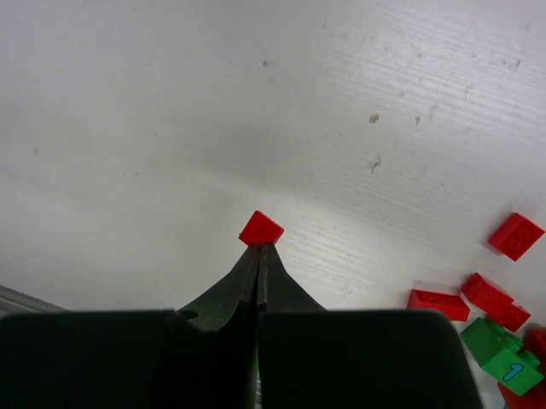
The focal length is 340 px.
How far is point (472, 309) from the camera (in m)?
0.221
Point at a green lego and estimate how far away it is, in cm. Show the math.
Pixel: (493, 347)
Edge pixels: (486, 371), (518, 339)
Size in the image = √((518 - 486)² + (371 - 339)²) = 45 px
True size ≈ 2.8 cm
Depth = focal length · true size / size in the image = 340 · 2.8 / 45 = 21.2 cm
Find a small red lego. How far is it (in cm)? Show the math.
Pixel: (518, 233)
Edge pixels: (501, 251), (530, 221)
Size in the image = √((530 - 501)² + (251 - 221)²) = 42 px
True size ≈ 2.3 cm
Depth = focal length · true size / size in the image = 340 · 2.3 / 42 = 18.6 cm
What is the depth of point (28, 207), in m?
0.235
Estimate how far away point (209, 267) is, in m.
0.234
